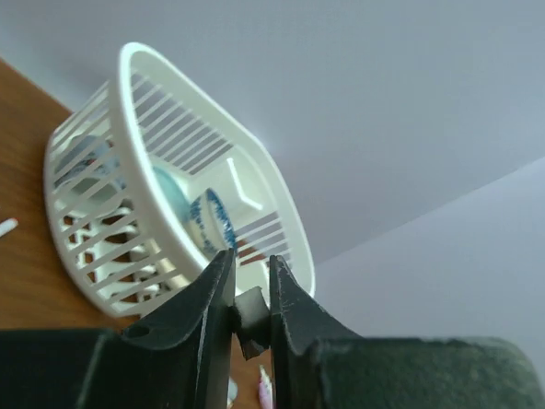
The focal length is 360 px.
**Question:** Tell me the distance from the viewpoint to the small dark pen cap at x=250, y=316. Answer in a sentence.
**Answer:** The distance from the camera to the small dark pen cap at x=250, y=316 is 11 cm.

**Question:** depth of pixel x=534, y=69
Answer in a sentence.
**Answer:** Pixel x=534, y=69 lies at roughly 65 cm from the camera.

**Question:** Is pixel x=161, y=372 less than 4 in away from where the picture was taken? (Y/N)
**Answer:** Y

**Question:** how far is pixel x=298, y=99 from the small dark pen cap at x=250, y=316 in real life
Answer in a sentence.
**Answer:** A string stretched from the small dark pen cap at x=250, y=316 to pixel x=298, y=99 would measure 54 cm.

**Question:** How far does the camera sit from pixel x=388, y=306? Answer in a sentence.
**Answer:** The depth of pixel x=388, y=306 is 86 cm.

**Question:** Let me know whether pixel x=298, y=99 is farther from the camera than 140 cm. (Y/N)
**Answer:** N

